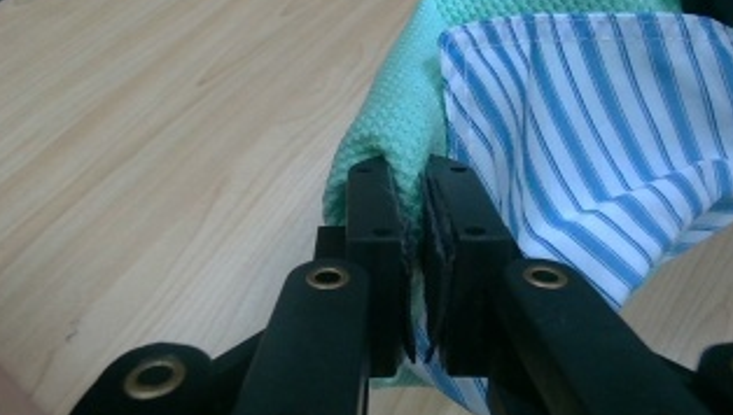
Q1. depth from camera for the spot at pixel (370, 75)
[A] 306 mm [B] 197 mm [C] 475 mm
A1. A

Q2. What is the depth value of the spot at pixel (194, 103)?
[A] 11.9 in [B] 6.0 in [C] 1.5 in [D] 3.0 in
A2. A

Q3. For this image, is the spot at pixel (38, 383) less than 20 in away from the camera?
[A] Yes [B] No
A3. A

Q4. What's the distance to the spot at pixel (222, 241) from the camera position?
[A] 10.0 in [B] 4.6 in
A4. A

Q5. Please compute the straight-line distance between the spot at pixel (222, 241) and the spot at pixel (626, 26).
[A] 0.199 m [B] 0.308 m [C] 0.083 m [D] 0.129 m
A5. A

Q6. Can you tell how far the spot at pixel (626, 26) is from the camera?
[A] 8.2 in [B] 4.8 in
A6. B

